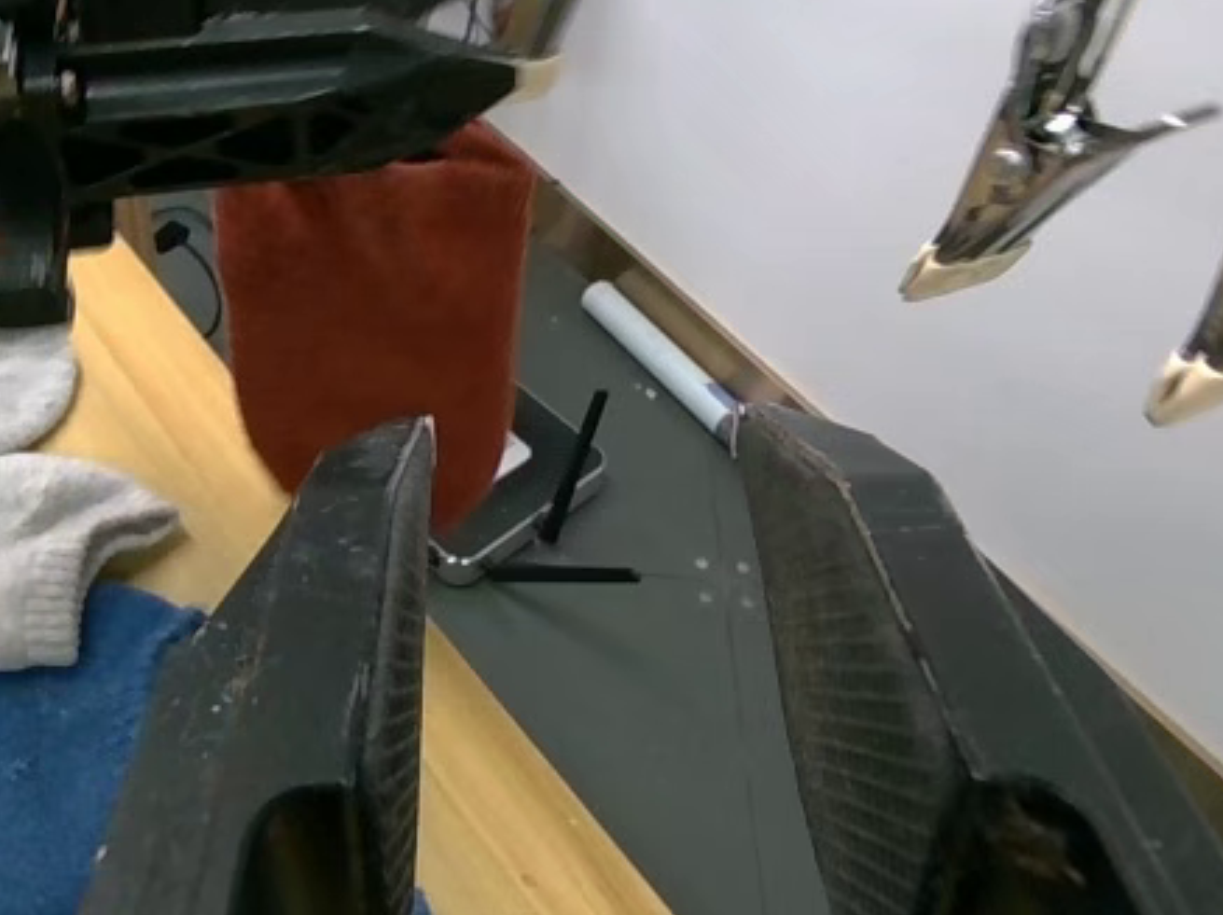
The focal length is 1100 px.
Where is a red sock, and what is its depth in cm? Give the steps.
Location: (370, 284)
Opposite edges: (226, 307), (516, 332)
Apparent size = sqrt((516 - 226)^2 + (332 - 307)^2) = 291 px
Physical size ≈ 7.0 cm
Distance = focal length * physical size / apparent size = 1100 * 7.0 / 291 = 26.5 cm
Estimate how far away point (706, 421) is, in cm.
128.6
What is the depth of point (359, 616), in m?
0.07
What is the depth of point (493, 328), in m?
0.26
